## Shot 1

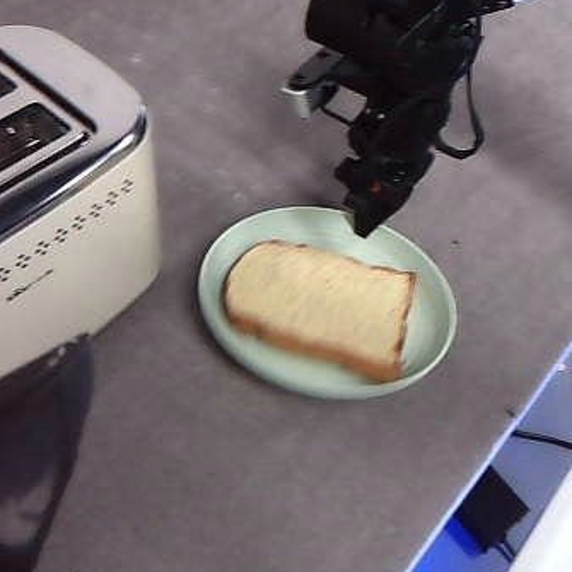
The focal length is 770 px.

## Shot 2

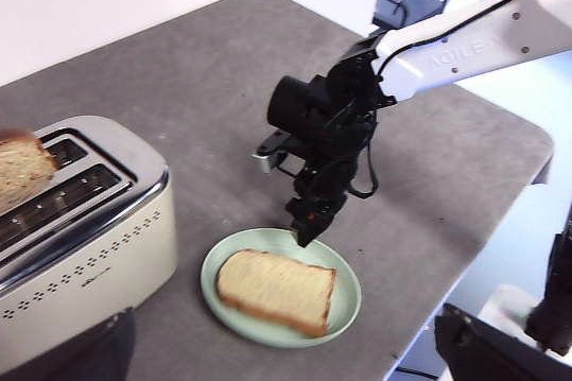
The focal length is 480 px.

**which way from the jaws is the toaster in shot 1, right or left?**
left

